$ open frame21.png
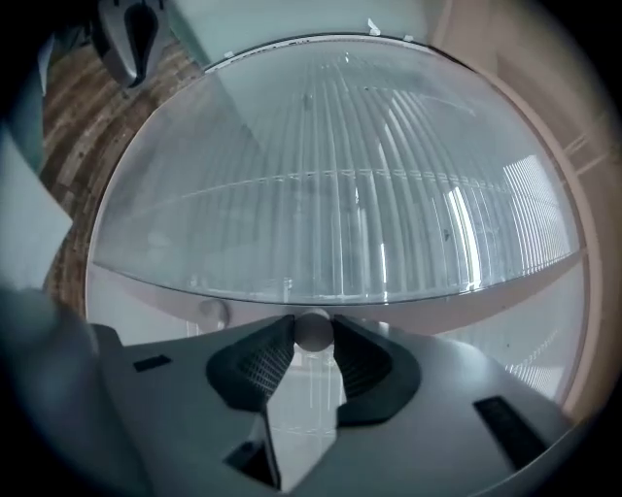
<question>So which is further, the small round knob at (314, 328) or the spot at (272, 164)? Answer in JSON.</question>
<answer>{"answer": "spot at (272, 164)"}</answer>
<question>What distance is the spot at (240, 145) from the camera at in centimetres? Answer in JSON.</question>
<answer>{"answer_cm": 21.4}</answer>
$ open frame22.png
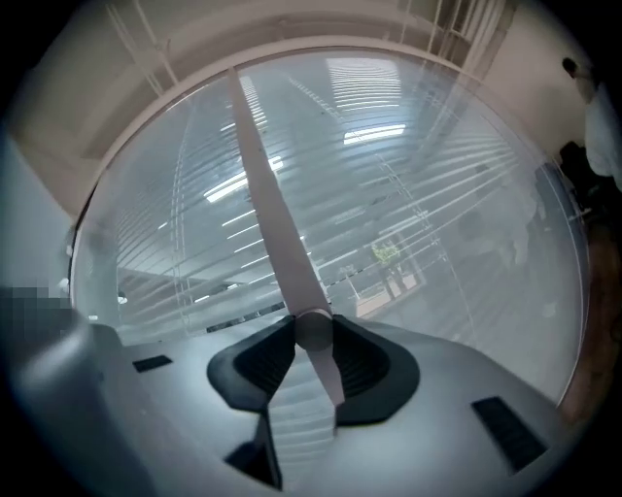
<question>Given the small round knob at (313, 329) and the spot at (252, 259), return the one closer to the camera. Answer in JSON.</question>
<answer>{"answer": "small round knob at (313, 329)"}</answer>
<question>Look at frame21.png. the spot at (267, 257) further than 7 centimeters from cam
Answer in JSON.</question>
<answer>{"answer": true}</answer>
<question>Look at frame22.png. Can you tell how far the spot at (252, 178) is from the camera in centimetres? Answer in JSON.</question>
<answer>{"answer_cm": 15.3}</answer>
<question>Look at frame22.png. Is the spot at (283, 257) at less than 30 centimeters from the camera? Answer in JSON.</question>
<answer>{"answer": true}</answer>
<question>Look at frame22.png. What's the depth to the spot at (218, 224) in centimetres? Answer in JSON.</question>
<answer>{"answer_cm": 17.6}</answer>
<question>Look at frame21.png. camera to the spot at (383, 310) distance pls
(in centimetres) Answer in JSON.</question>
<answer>{"answer_cm": 12.1}</answer>
